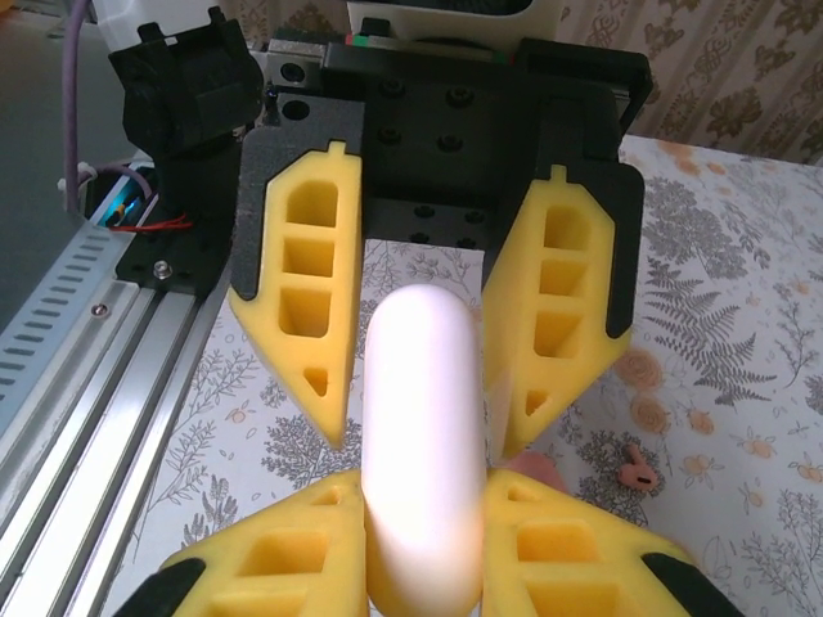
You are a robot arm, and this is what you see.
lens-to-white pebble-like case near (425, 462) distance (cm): 8
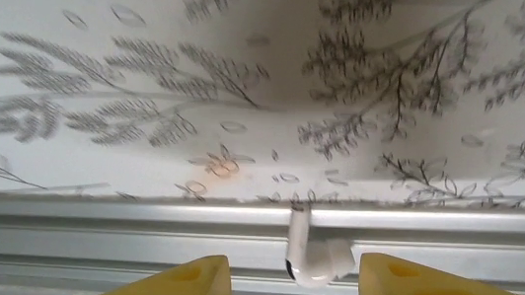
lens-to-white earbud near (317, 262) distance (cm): 12
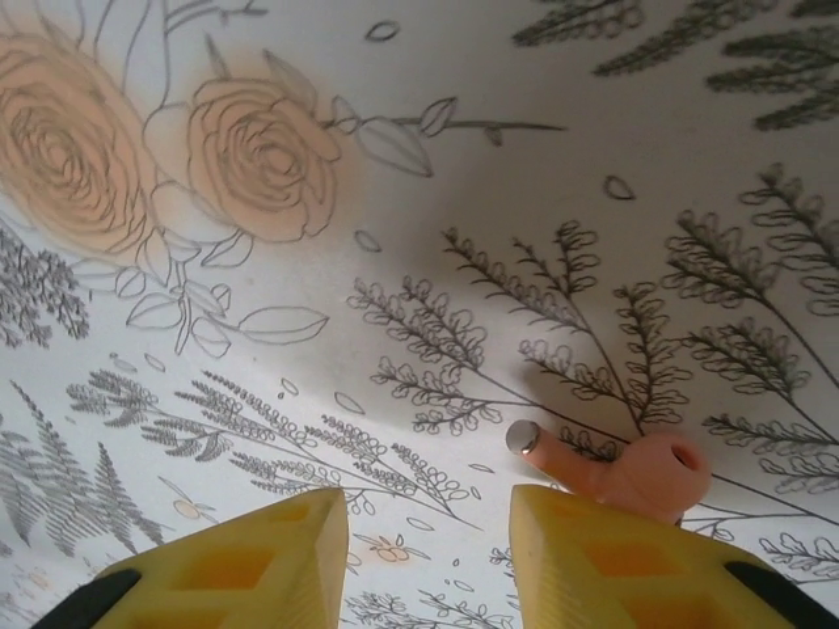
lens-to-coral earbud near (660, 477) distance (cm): 8
